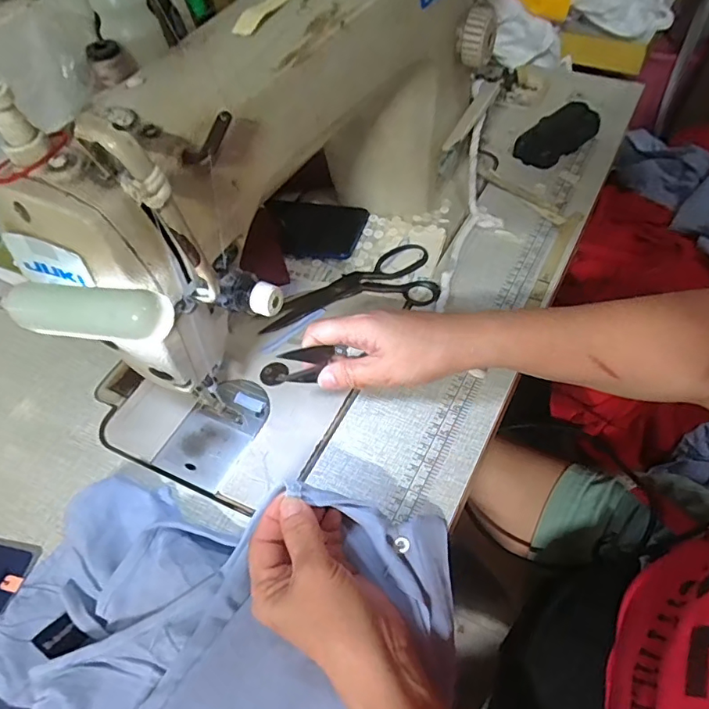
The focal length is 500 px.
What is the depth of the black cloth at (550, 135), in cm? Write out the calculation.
Endpoints: (518, 160), (596, 112)
True size ≈ 10.5 cm
Apparent size = √((596 - 518)² + (160 - 112)²) = 92 px
Distance from the camera = focal length × true size / apparent size = 500 × 10.5 / 92 = 57.1 cm
